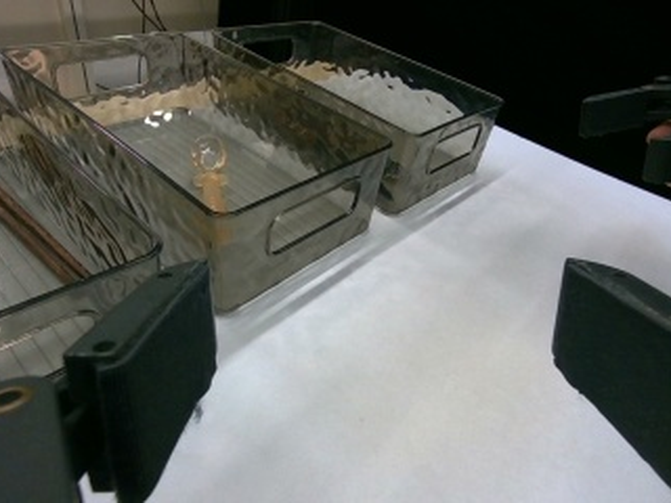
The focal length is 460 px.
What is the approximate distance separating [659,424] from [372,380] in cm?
19.5

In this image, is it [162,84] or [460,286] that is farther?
[162,84]

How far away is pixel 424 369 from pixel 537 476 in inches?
3.10

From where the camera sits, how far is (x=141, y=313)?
0.254ft

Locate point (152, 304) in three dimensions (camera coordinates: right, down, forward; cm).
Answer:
(-3.2, 0.9, 8.0)

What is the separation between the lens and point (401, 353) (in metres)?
0.28

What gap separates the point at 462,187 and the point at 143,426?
414 millimetres

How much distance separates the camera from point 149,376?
0.239 feet

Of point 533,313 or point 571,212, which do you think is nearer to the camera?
point 533,313

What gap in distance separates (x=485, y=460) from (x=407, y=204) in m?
0.22

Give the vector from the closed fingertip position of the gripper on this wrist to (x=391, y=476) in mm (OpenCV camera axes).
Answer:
(13, 100, 103)

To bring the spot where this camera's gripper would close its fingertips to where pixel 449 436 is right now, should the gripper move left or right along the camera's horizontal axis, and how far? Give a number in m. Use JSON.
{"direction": "right", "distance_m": 0.047}

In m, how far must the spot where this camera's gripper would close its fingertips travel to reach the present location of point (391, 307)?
0.19

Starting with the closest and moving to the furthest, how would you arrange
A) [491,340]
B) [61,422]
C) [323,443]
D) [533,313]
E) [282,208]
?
[61,422], [323,443], [282,208], [491,340], [533,313]

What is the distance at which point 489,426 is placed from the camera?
0.24 metres

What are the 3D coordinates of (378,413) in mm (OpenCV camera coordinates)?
(23, 86, 241)

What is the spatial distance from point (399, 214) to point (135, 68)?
27.6 cm

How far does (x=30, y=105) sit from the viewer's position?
0.34 metres

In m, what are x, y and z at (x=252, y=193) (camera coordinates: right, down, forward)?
(-0.067, -0.047, 0.376)

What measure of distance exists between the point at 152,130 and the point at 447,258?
0.30 meters

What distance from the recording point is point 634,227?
1.425 ft

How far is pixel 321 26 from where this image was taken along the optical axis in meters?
0.54

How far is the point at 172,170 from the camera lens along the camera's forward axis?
386 mm

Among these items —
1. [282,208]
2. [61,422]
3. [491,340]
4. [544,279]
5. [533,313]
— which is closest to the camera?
[61,422]

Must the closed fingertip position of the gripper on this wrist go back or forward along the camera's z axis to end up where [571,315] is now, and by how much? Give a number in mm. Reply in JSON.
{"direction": "back", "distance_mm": 26}

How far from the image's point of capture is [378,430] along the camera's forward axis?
0.23 metres

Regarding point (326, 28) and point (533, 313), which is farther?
point (326, 28)
